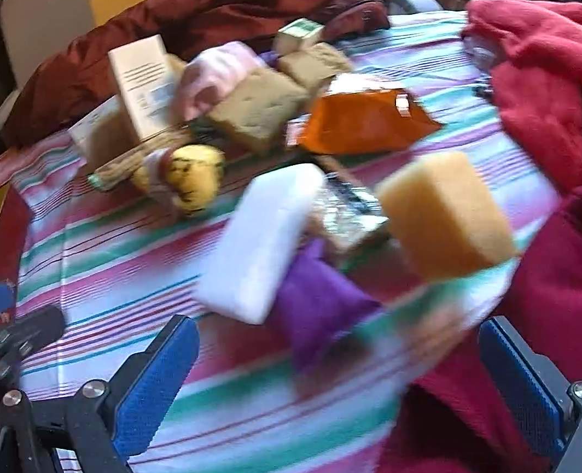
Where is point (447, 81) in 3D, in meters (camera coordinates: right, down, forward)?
(0.171, -0.173, 0.317)

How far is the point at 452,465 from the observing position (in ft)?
0.355

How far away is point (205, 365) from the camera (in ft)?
0.620

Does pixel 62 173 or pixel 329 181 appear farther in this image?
pixel 62 173

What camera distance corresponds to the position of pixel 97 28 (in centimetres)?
35.1

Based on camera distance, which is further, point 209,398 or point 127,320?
point 127,320

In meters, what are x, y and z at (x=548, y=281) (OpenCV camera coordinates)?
(0.114, 0.023, 0.118)

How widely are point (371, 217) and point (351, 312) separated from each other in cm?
7.0

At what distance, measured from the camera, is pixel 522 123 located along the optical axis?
0.790 feet

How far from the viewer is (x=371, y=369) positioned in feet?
0.560

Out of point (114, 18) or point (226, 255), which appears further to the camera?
point (114, 18)

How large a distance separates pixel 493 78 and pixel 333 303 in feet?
1.019

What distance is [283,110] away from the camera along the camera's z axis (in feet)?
0.866

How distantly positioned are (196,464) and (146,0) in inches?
20.83

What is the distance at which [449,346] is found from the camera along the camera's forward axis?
16.7cm

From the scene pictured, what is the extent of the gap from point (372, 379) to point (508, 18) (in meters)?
0.415

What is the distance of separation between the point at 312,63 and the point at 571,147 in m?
0.252

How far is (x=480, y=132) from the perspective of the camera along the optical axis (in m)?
0.263

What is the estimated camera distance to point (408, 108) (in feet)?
0.738

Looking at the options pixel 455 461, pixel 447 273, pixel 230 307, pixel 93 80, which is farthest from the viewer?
pixel 93 80

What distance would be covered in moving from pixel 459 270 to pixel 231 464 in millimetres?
161

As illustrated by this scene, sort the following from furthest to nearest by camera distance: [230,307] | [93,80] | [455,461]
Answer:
[93,80], [230,307], [455,461]

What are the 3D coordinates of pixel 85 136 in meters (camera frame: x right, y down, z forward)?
(-0.210, -0.094, 0.280)
